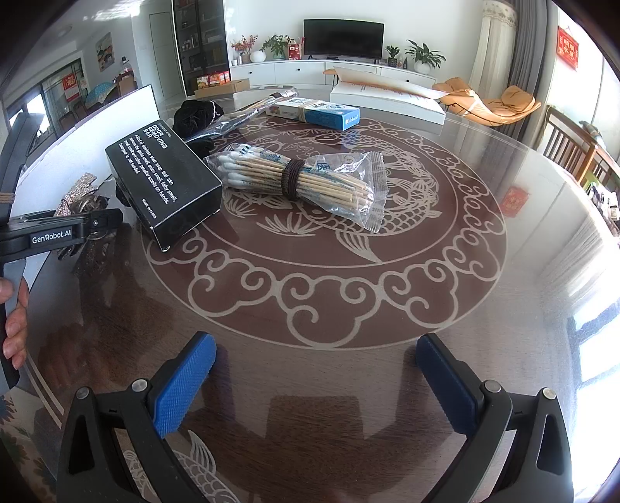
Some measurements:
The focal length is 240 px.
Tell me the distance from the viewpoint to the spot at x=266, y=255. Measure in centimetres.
14.9 cm

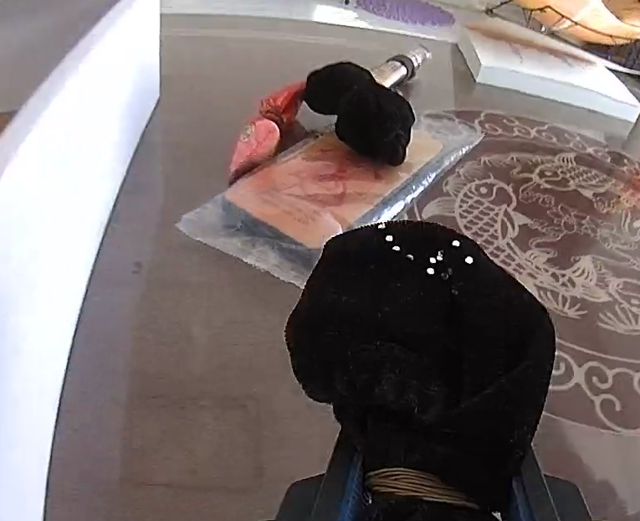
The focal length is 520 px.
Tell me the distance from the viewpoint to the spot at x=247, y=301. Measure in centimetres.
26.0 cm

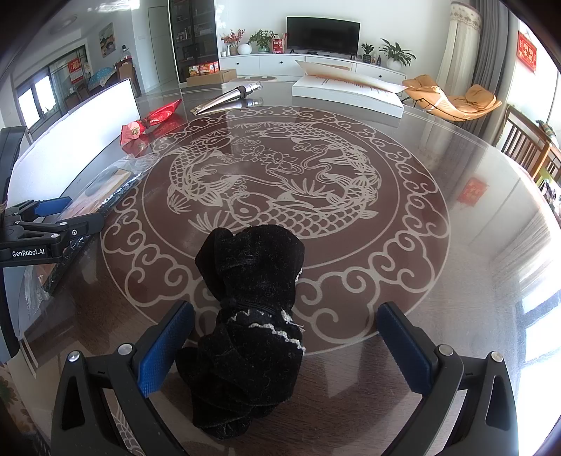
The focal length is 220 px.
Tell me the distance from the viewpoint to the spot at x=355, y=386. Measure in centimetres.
8.9 cm

